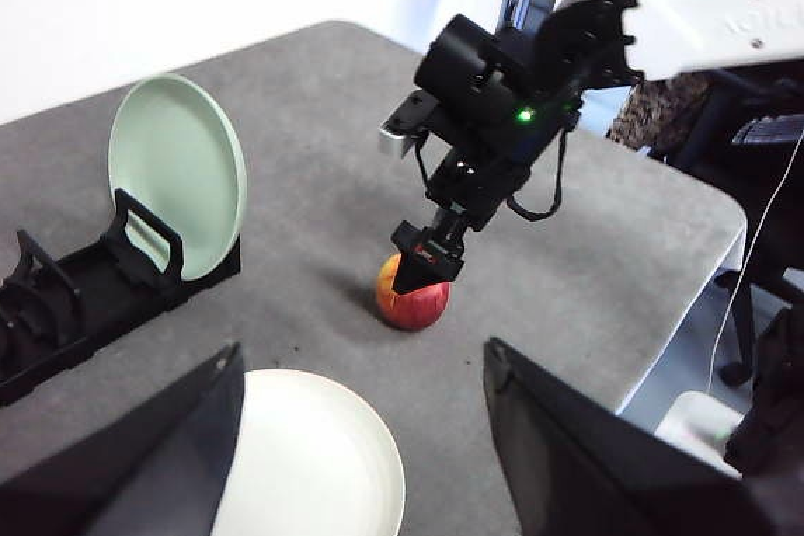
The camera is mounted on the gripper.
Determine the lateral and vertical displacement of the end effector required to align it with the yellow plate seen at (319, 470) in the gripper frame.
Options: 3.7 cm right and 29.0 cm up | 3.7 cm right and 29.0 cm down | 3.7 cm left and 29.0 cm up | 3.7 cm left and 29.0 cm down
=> 3.7 cm left and 29.0 cm down
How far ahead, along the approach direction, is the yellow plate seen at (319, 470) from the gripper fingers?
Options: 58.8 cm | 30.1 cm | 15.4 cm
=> 30.1 cm
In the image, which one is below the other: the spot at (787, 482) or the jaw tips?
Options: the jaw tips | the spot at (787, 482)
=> the spot at (787, 482)
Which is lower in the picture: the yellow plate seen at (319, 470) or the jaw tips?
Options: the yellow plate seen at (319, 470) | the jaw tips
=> the yellow plate seen at (319, 470)
